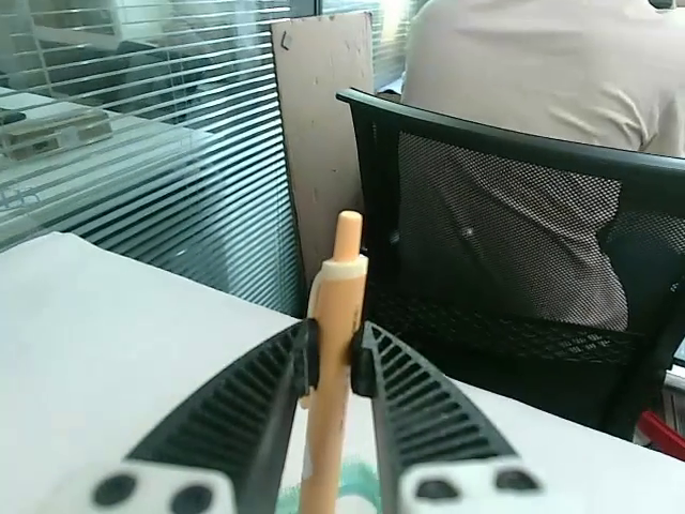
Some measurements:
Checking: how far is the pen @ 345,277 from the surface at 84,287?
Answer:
55.5 cm
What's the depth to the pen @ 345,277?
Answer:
13.2 cm
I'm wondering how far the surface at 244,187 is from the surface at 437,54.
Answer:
59.7 cm
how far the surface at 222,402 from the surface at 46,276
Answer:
60.9 cm
